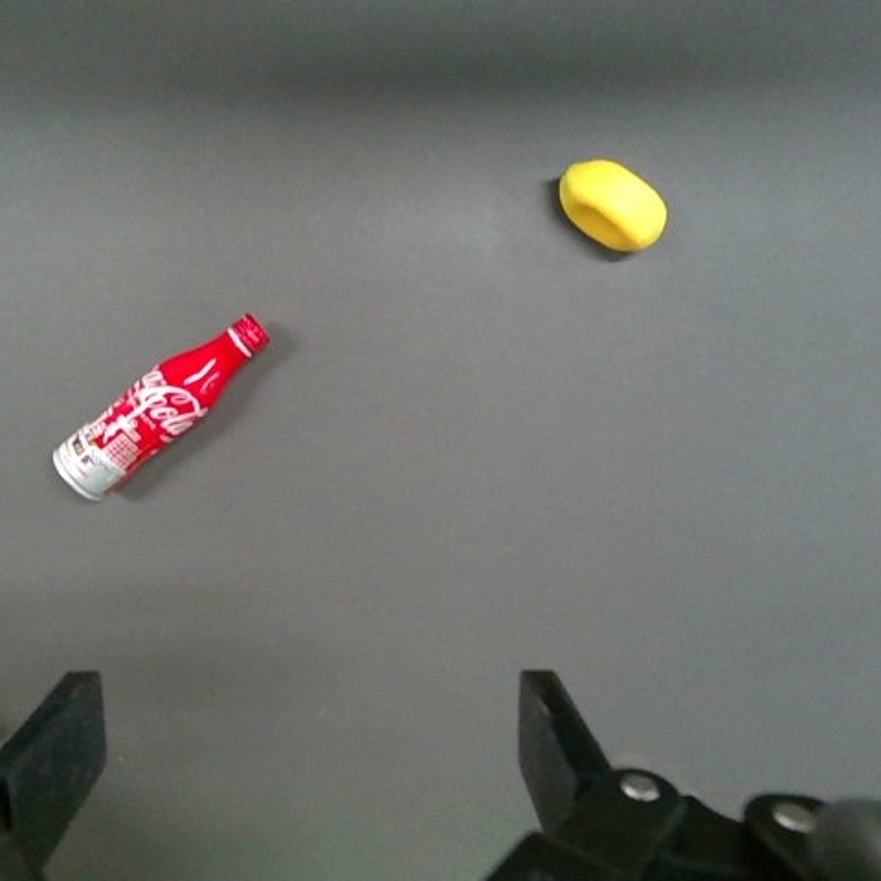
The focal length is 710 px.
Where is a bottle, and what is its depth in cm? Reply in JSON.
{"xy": [175, 395], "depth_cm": 51.7}
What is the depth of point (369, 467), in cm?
58.1
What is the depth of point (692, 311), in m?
0.572
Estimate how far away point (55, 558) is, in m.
0.585
